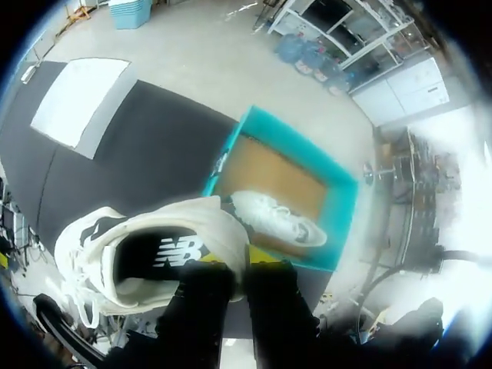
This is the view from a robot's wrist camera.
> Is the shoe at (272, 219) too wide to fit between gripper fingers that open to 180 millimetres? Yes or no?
No.
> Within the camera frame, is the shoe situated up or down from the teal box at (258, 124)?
down
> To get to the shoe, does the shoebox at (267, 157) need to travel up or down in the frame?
down
